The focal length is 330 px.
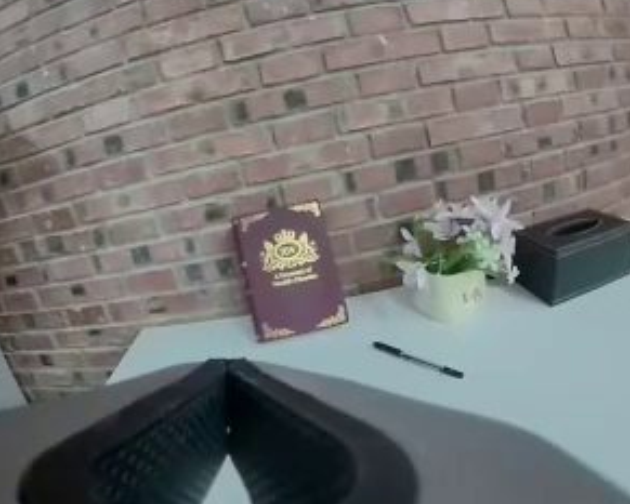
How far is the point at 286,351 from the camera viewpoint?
0.545 metres

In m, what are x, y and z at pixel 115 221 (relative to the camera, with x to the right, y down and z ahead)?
(-0.397, -0.053, 0.574)

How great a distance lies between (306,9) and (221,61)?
18.7cm

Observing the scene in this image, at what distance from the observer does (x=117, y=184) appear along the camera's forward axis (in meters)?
0.552

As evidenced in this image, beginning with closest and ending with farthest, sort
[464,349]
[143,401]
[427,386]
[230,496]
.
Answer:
[143,401] → [230,496] → [427,386] → [464,349]

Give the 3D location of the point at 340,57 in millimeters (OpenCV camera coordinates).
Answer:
(62, -353, 549)

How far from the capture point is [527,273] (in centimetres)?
57.7

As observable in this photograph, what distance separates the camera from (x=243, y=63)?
0.524 meters

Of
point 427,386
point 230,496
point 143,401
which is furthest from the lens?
point 427,386

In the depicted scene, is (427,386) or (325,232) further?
(325,232)

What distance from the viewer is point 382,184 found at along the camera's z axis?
63.9 centimetres

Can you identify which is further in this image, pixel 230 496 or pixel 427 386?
pixel 427 386

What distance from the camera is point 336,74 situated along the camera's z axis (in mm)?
559

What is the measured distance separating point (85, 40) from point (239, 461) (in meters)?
0.718

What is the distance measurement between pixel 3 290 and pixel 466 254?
3.246 feet

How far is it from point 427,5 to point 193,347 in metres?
0.798

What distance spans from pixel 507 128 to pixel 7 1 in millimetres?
1125

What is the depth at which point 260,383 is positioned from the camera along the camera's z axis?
3.70 inches

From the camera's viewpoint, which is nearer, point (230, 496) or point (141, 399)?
point (141, 399)

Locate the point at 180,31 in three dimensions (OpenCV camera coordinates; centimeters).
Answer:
(-23.0, -40.7, 48.0)

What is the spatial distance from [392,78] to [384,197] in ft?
0.747

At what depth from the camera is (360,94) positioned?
1.893 ft

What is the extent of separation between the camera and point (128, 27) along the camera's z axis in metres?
0.456
